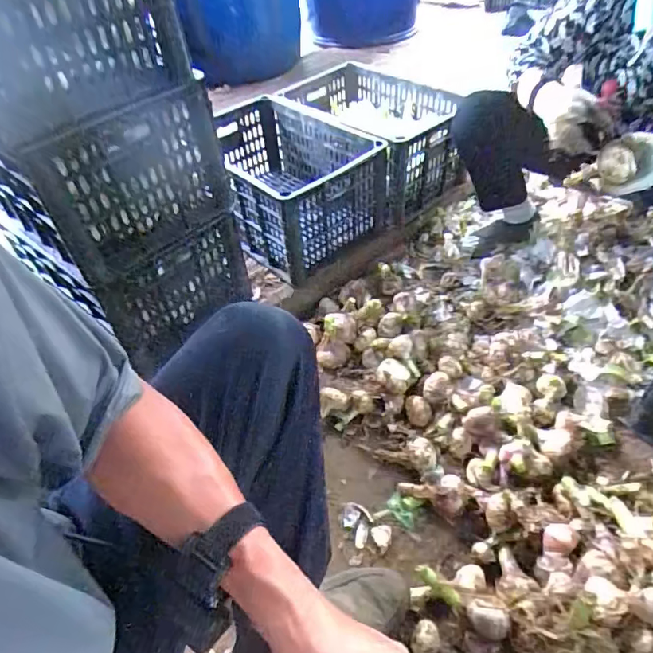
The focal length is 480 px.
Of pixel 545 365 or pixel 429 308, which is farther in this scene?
pixel 429 308

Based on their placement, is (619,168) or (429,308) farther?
(429,308)

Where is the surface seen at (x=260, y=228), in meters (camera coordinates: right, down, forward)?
(-0.152, -0.224, 1.097)

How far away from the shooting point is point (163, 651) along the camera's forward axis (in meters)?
0.356

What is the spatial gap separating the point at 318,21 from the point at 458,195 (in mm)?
1557

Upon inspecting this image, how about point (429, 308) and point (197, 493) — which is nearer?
point (197, 493)

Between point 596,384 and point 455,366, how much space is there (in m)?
0.279

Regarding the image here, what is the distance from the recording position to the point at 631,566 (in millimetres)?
566

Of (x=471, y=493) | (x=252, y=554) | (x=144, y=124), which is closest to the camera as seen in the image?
(x=252, y=554)

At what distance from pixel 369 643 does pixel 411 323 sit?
76.9 centimetres

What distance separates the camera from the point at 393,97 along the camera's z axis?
4.372ft

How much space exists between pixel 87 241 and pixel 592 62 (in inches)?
39.46

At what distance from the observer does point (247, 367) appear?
521 mm

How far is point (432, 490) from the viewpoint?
803mm

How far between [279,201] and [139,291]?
1.050 feet

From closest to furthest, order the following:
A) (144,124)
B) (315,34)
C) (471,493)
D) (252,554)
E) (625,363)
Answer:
(252,554) < (144,124) < (471,493) < (625,363) < (315,34)

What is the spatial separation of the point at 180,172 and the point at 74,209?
0.182 m

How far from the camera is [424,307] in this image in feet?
3.570

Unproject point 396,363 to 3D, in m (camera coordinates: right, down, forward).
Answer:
(0.138, 0.072, 0.934)

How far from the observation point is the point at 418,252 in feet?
4.253

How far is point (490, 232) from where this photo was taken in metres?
1.263

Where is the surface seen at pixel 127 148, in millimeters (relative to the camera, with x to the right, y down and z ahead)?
(-291, -260, 698)

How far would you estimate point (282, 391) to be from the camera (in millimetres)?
528
